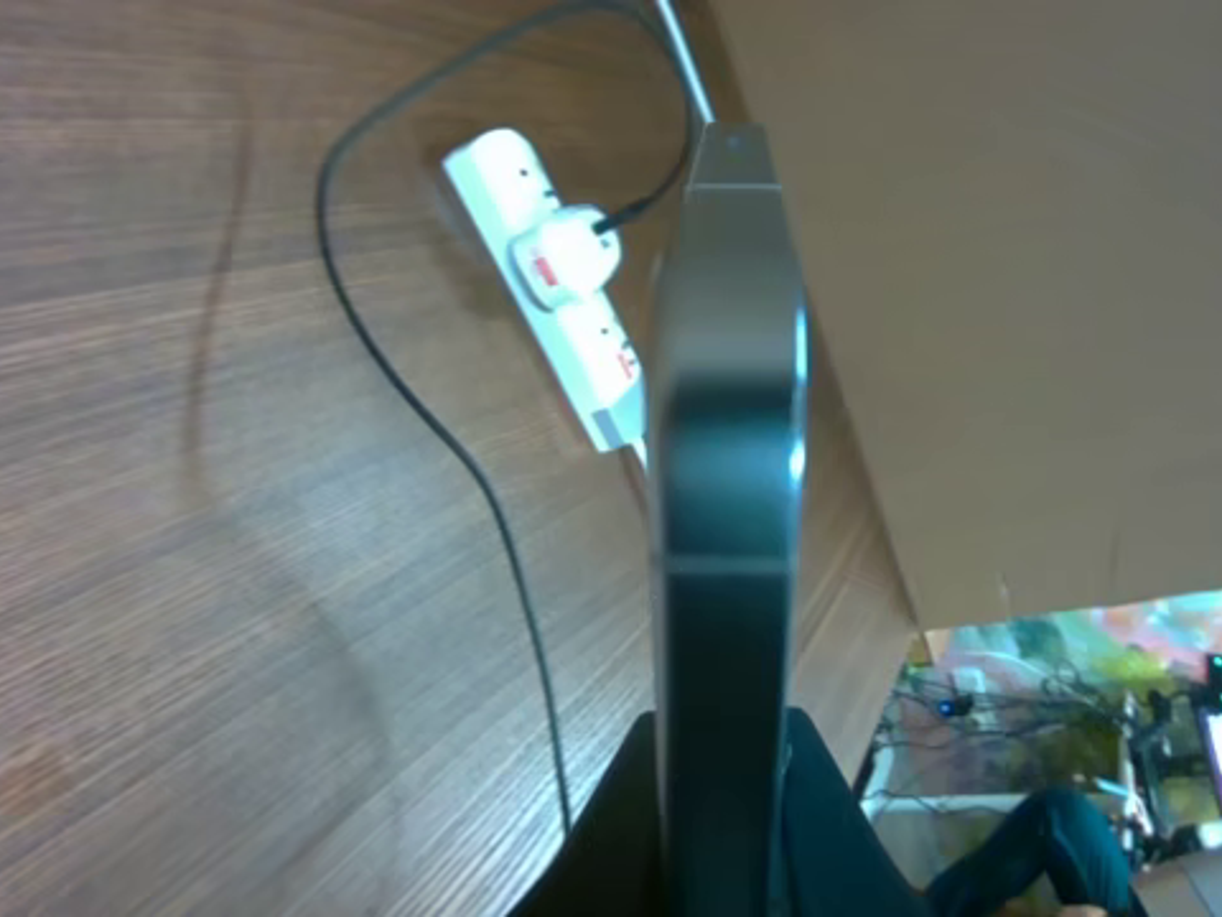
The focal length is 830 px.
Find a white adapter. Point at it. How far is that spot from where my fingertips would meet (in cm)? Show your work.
Where the fingertips would meet: at (714, 753), depth ≈ 9.5 cm
White adapter: at (553, 255), depth ≈ 47.0 cm
Ahead = object depth − fingertip depth = 47.0 − 9.5 = 37.5 cm
Right of the fingertips ≈ -9.5 cm
Down from the fingertips ≈ -15.0 cm
Straight-line distance = √(ahead² + right² + down²) = √(37.5² + (-9.5)² + (-15.0)²) = 41.5 cm
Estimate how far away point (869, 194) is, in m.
0.82
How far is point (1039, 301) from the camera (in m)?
0.79
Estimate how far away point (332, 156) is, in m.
0.42
